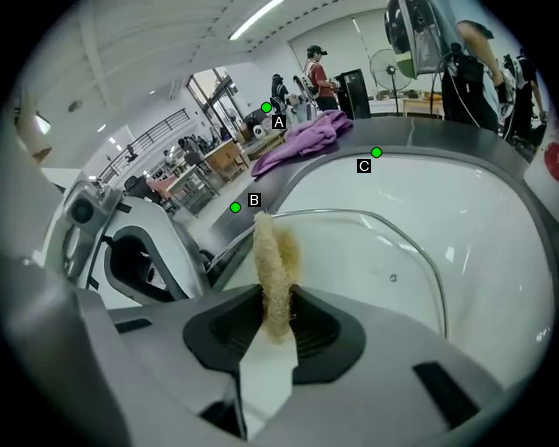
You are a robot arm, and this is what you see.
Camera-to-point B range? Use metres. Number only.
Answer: 0.197
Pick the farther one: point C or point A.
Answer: point A
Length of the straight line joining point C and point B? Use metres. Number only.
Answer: 0.222
